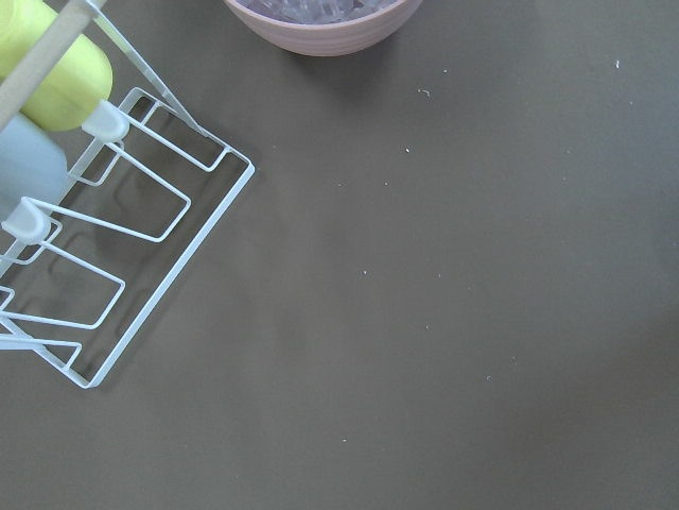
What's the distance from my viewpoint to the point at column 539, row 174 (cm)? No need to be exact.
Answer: About 41 cm
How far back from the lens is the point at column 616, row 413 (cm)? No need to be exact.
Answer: About 37 cm
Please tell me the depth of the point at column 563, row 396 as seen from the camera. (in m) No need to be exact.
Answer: About 0.38 m
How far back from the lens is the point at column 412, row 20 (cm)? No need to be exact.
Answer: About 44 cm
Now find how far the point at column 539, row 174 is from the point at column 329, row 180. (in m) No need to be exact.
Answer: About 0.18 m
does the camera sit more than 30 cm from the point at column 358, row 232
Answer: Yep
